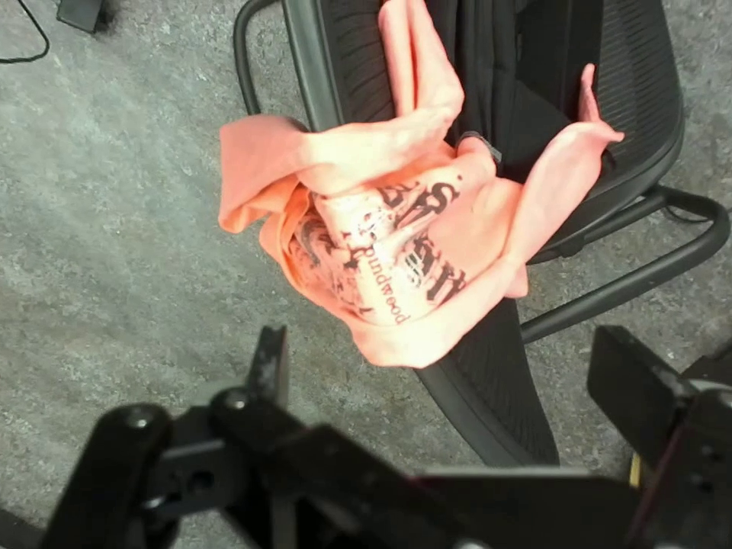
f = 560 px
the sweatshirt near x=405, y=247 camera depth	0.343 m
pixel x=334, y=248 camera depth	0.341 m
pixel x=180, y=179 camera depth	1.256 m
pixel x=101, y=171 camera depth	1.223 m
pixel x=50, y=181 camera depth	1.209 m
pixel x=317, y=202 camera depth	0.328 m
